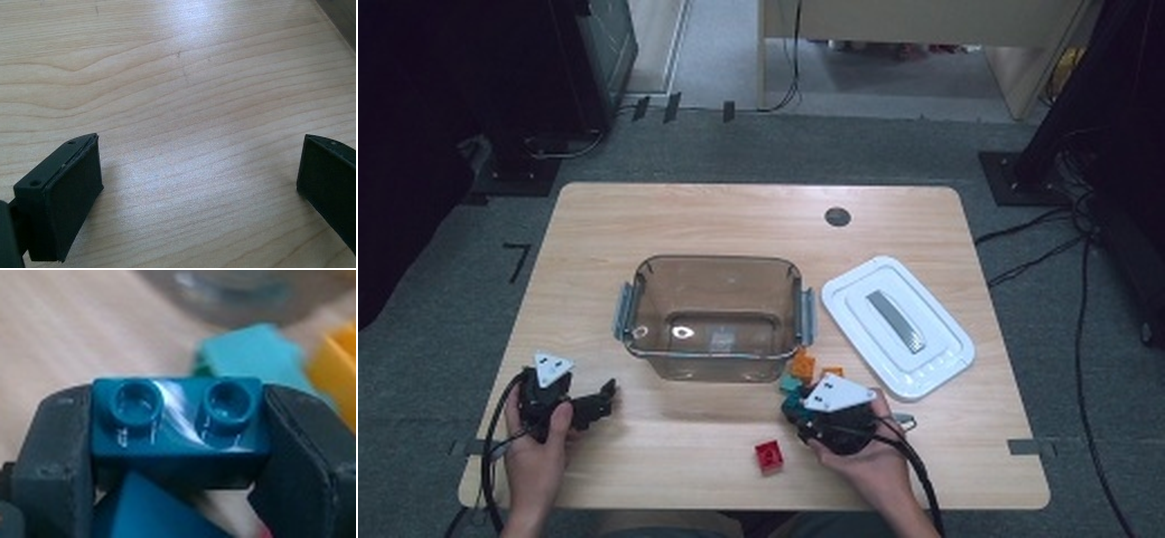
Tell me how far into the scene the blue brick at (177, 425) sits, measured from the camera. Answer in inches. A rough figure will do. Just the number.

4

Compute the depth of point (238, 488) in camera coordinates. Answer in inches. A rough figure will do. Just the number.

4

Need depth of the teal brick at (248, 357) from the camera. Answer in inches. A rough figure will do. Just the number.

5

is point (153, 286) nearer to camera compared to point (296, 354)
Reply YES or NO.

NO

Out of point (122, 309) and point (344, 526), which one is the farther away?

point (122, 309)

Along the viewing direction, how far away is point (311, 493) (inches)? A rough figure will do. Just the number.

3

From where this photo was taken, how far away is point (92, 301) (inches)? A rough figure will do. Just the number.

6

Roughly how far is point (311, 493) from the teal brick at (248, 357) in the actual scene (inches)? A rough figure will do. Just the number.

2

